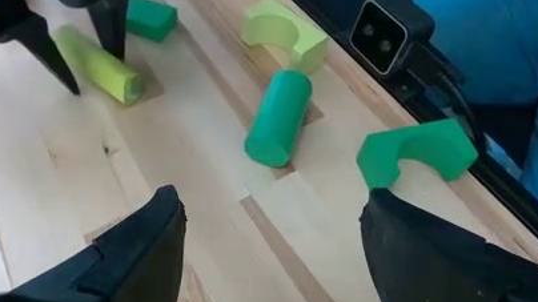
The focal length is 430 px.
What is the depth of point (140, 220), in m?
0.085
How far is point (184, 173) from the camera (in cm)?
27.3
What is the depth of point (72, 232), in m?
0.249
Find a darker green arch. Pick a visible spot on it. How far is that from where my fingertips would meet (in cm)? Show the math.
Where the fingertips would meet: pixel (271, 211), depth: about 11.0 cm
Darker green arch: pixel (417, 152), depth: about 27.1 cm
Forward = object depth - fingertip depth = 27.1 - 11.0 = 16.1 cm
Right of the fingertips: about 10.7 cm
Down from the fingertips: about -0.9 cm
Straight-line distance = sqrt(forward^2 + right^2 + down^2) = sqrt(16.1^2 + 10.7^2 + (-0.9)^2) = 19.4 cm
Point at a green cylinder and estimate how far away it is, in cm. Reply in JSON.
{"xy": [277, 115], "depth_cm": 26.9}
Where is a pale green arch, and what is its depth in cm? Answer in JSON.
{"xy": [284, 32], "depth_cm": 32.5}
